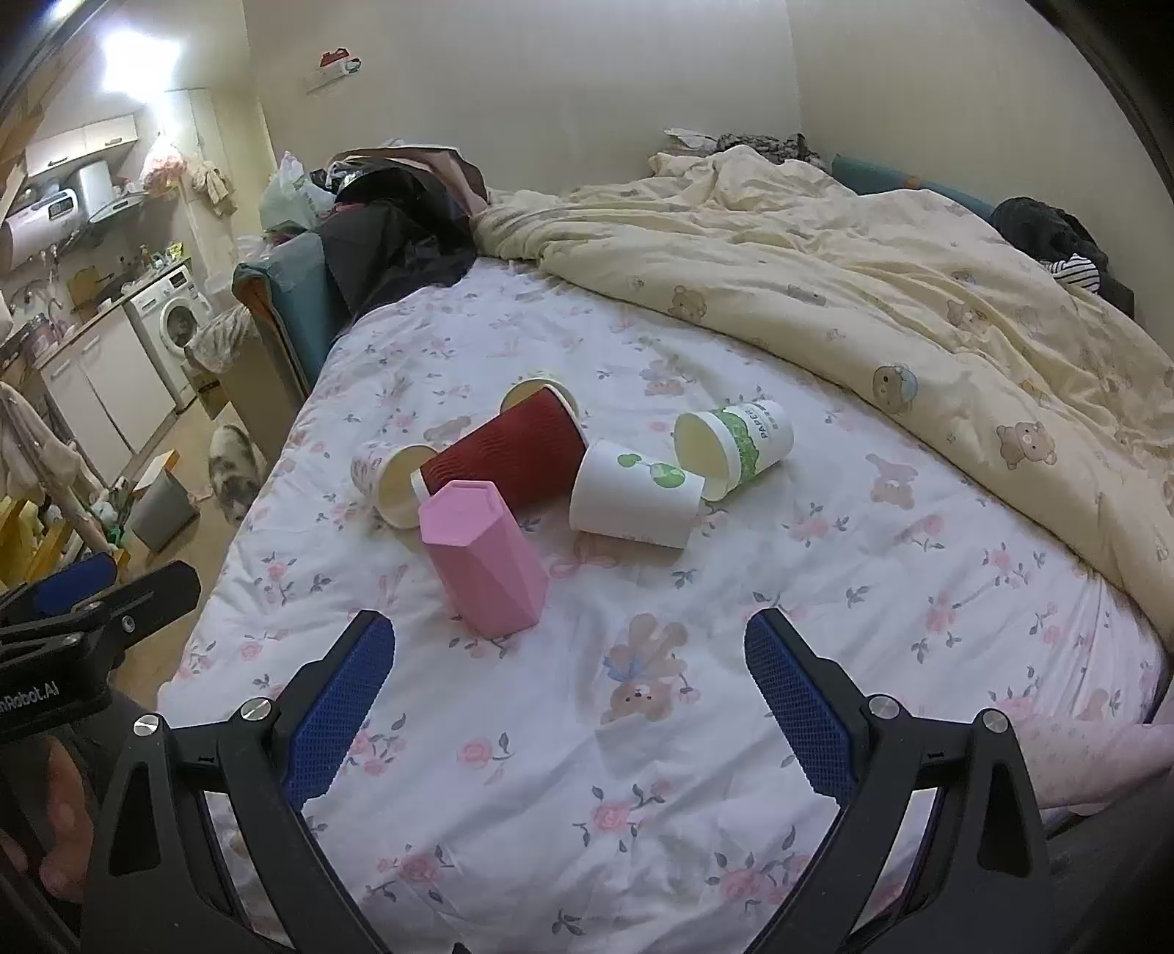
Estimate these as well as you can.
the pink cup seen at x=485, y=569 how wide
Around 5.6 cm

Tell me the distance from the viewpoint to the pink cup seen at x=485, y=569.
Around 24.4 cm

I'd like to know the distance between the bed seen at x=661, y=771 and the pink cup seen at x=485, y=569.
Around 14.7 cm

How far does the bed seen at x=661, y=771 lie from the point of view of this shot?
Around 20.1 cm

